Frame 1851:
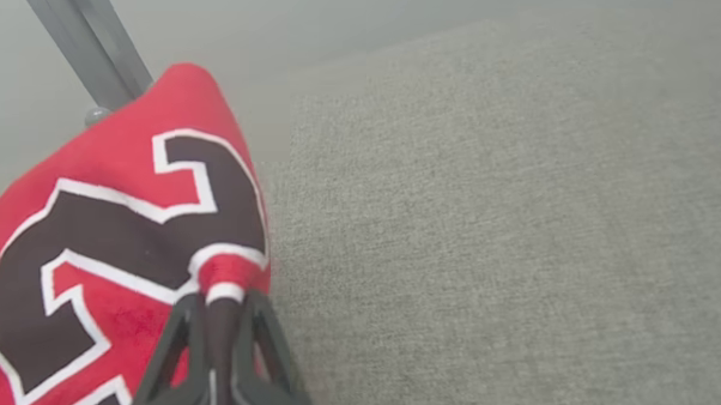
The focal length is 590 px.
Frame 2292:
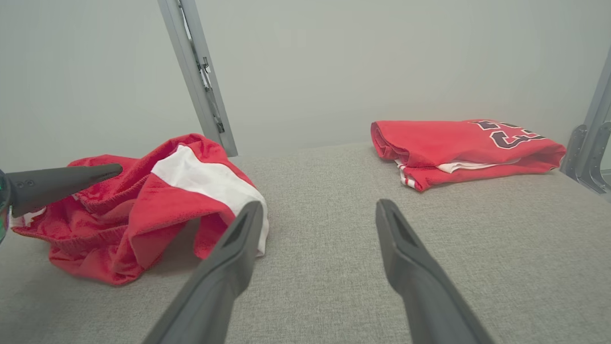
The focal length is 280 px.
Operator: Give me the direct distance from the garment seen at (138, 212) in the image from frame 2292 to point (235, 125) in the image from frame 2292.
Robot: Around 56.4 cm.
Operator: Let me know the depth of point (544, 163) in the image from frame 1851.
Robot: The camera is 21.7 cm from point (544, 163) in the image from frame 1851.
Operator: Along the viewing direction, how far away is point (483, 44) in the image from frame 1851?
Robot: Maybe 29.0 cm.
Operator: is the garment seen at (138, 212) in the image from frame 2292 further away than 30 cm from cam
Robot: no
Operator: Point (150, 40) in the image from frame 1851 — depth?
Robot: Somewhere near 57.3 cm.
